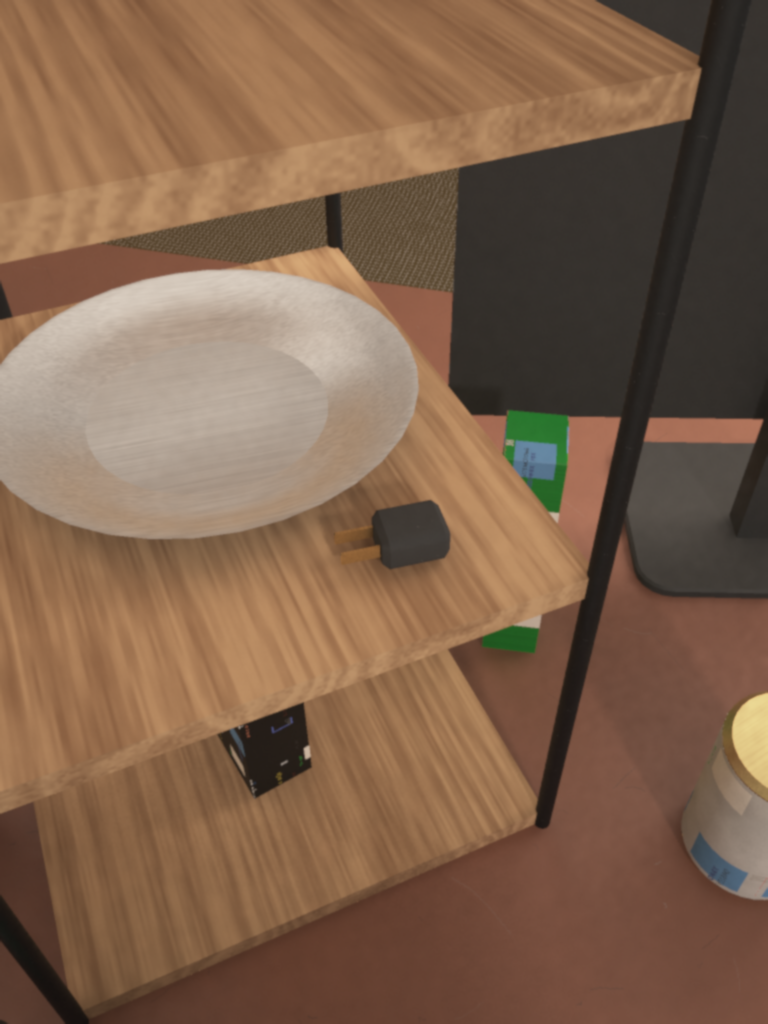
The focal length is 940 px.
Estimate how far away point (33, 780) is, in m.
0.348
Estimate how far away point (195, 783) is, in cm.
58.3
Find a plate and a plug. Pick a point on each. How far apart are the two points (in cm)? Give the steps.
Plate: pixel (202, 403), depth ≈ 49.7 cm
Plug: pixel (401, 536), depth ≈ 40.7 cm
Offset across the image ≈ 12.4 cm
Depth offset = 49.7 − 40.7 = 9.0 cm
Total distance = √(offset across the image² + depth offset²) = √(12.4² + 9.0²) = 15.3 cm
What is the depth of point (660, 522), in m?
0.744
